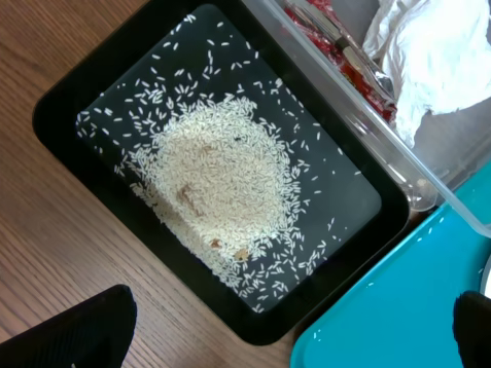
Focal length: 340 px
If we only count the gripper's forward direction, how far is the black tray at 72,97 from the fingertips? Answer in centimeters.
21cm
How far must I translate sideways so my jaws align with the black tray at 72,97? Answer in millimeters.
left by 184mm
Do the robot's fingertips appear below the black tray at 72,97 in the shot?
yes
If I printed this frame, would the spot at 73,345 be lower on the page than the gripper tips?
yes
